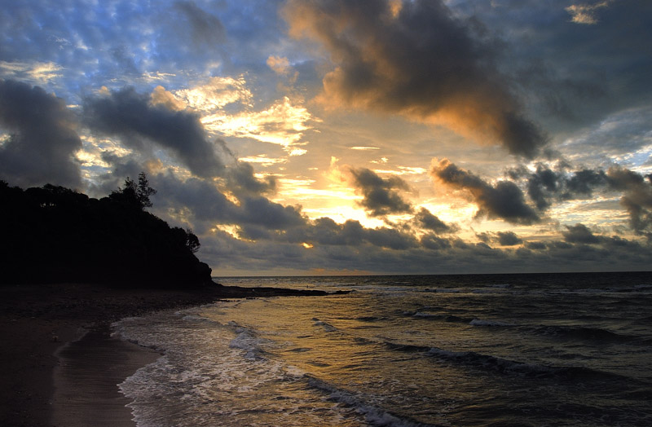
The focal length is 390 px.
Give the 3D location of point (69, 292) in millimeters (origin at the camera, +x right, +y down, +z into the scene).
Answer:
(-23675, 7340, 35656)

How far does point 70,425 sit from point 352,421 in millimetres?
5354

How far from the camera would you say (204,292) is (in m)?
58.7

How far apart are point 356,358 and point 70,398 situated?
9529mm

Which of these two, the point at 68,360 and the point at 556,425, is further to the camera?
the point at 68,360

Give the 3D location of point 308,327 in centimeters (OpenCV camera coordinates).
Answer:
(-110, 712, 2419)

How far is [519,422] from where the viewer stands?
27.2ft

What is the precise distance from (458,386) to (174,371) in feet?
28.1

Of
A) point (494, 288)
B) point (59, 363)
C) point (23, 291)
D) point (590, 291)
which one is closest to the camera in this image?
point (59, 363)

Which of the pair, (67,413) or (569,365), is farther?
(569,365)

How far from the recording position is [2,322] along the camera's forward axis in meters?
17.2

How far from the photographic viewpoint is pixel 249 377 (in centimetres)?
1171

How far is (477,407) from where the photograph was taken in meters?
9.32

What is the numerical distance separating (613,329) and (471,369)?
44.0ft

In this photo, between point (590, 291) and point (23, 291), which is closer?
point (23, 291)

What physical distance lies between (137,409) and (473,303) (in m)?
38.9

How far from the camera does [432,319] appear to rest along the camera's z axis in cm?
2823

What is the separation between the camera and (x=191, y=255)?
6519cm

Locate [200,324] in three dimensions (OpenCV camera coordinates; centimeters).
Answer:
(-769, 679, 2358)

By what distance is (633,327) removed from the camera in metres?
21.7

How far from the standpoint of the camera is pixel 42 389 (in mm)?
8648

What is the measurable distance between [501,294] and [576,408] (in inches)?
1999

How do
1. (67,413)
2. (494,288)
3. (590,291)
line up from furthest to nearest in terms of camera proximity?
(494,288) → (590,291) → (67,413)
